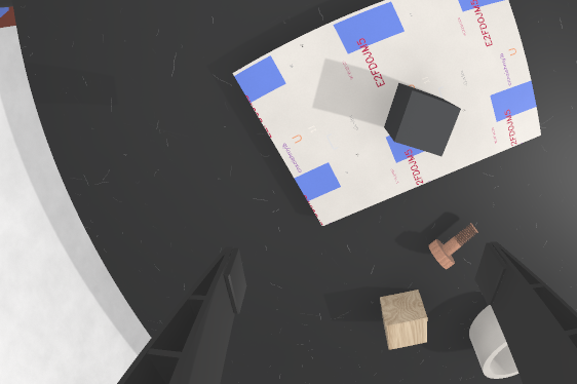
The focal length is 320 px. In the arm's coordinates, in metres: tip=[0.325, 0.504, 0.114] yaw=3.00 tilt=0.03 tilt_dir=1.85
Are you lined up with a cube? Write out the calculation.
Cube: pixel (404, 319)
Spot straight below the gripper: (343, 153)
Offset right in the image ≈ 0.052 m
Offset up in the image ≈ -0.133 m
Image right, in the arm's axes = (cos(yaw), sin(yaw)) = (cos(3.00), sin(3.00)) = (-0.990, 0.141)
Image up, in the arm's axes = (-sin(yaw), cos(yaw)) = (-0.141, -0.990)
Move = offset right × image right + offset up × image up = 0.052 × (-0.990, 0.141) + (-0.133) × (-0.141, -0.990) = (-0.033, 0.139) m
Goal = tip + move = (0.325, 0.504) + (-0.033, 0.139) = (0.292, 0.643) m
Length of the move = √((-0.033)² + 0.139²) = 0.143 m
Lined up (within 0.02 m)? 0.143 ≥ 0.02, so no
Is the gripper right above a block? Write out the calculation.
Block: pixel (421, 119)
Spot straight below the gripper: (343, 153)
Offset right in the image ≈ 0.038 m
Offset up in the image ≈ 0.030 m
Image right, in the arm's axes = (cos(yaw), sin(yaw)) = (cos(3.00), sin(3.00)) = (-0.990, 0.141)
Image up, in the arm's axes = (-sin(yaw), cos(yaw)) = (-0.141, -0.990)
Move = offset right × image right + offset up × image up = 0.038 × (-0.990, 0.141) + 0.030 × (-0.141, -0.990) = (-0.042, -0.024) m
Goal = tip + move = (0.325, 0.504) + (-0.042, -0.024) = (0.283, 0.480) m
Length of the move = √((-0.042)² + (-0.024)²) = 0.048 m
Lined up (within 0.02 m)? 0.048 ≥ 0.02, so no
